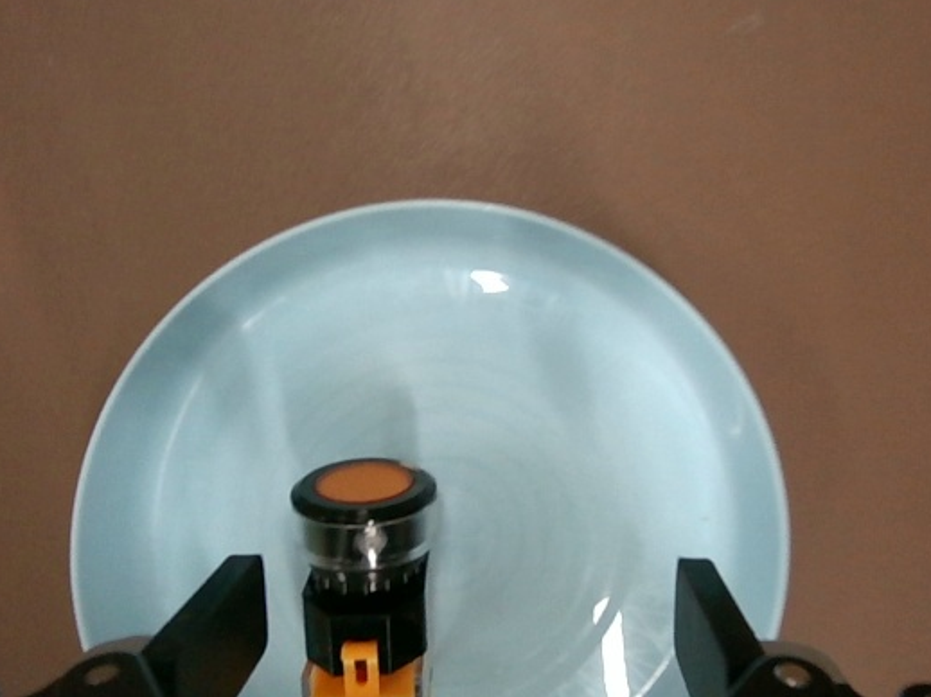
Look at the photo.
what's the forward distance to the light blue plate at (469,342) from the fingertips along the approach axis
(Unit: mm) 34
